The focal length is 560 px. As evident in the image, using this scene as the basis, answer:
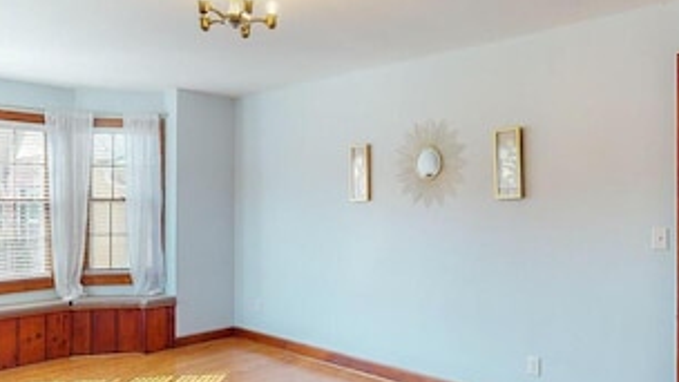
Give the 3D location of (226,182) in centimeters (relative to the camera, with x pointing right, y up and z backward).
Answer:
(-114, 9, -588)

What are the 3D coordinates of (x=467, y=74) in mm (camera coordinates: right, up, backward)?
(923, 822, -3939)

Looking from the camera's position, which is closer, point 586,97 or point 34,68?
point 586,97

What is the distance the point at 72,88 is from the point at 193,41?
2.23m

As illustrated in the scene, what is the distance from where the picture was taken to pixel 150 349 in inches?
209

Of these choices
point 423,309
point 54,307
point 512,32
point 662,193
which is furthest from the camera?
point 54,307

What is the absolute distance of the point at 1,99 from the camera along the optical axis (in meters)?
5.13

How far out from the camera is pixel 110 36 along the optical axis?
12.6ft

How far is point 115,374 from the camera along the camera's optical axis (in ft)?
15.5

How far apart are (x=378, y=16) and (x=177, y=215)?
121 inches

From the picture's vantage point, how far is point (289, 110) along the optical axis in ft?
17.7

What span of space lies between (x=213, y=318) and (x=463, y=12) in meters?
3.97

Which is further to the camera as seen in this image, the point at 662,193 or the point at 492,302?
the point at 492,302

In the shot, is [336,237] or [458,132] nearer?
[458,132]

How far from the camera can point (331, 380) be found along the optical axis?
4.41 metres

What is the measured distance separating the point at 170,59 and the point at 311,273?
2.18 m

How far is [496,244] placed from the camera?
3755 mm

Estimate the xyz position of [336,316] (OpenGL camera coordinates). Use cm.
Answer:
(-1, -110, -489)

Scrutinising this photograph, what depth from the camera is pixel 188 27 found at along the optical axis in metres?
3.62

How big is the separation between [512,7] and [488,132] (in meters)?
0.93

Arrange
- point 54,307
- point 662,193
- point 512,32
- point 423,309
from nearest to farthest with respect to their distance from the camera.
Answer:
point 662,193
point 512,32
point 423,309
point 54,307

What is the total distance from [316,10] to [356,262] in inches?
88.6

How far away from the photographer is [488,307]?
12.4 feet
